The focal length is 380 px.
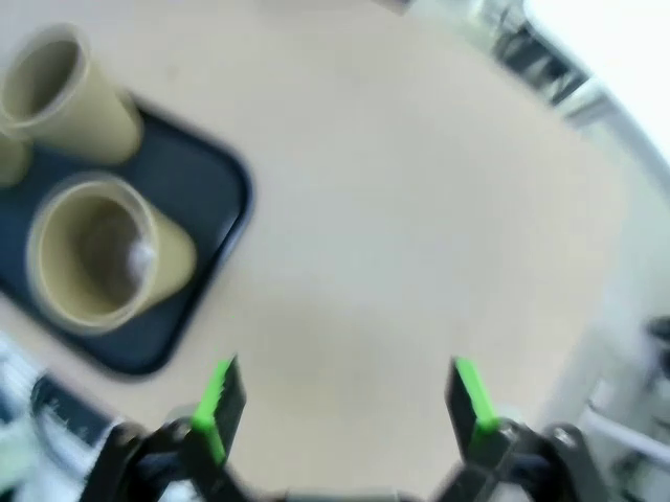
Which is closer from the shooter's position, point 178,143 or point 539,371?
point 178,143

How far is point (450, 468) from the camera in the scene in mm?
397

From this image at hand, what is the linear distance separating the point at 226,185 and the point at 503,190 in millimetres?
303

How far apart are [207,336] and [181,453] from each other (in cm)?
28.1

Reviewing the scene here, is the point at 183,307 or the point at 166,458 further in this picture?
the point at 183,307

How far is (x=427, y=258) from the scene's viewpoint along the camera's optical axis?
38.9 centimetres

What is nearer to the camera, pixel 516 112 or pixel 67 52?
pixel 67 52

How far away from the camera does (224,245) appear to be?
0.350m

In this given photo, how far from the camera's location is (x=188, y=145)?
0.346m

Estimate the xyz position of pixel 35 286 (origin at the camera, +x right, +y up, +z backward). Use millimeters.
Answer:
(-322, -24, -315)

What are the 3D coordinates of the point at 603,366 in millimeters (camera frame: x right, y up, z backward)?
(1286, -496, -1463)

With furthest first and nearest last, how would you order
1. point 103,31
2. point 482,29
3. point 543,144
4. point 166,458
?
point 482,29 > point 543,144 > point 103,31 > point 166,458

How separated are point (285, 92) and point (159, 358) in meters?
0.298

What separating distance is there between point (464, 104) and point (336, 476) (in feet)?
1.461

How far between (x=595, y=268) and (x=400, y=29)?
398 mm

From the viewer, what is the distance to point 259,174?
361 millimetres

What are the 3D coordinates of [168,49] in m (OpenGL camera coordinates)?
(-0.186, 0.236, -0.344)

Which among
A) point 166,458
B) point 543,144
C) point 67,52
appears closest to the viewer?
point 166,458

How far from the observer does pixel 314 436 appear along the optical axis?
1.208 feet

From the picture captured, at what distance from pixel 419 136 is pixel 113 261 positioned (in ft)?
1.127

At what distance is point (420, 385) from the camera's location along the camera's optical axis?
38.8 cm

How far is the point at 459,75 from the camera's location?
1.310 feet

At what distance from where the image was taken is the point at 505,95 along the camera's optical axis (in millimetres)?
409
